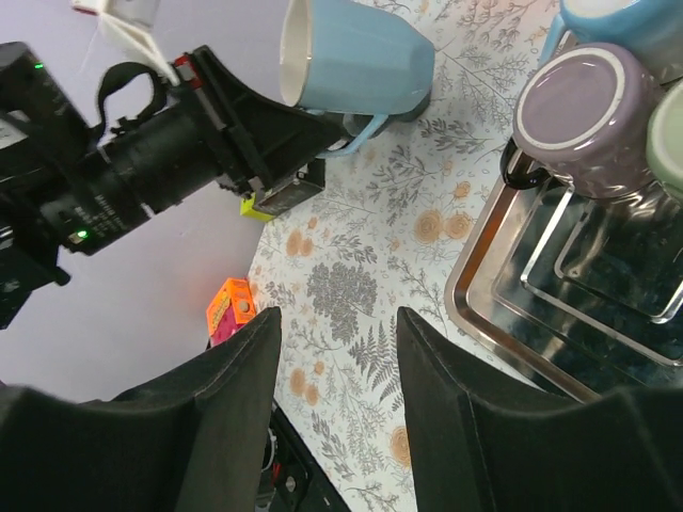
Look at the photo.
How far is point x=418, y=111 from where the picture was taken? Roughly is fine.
About 20 inches.
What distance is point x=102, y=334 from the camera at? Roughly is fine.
About 29 inches.
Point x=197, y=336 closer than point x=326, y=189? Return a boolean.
False
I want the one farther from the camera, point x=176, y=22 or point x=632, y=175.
Point x=176, y=22.
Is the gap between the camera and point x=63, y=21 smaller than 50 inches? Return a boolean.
True
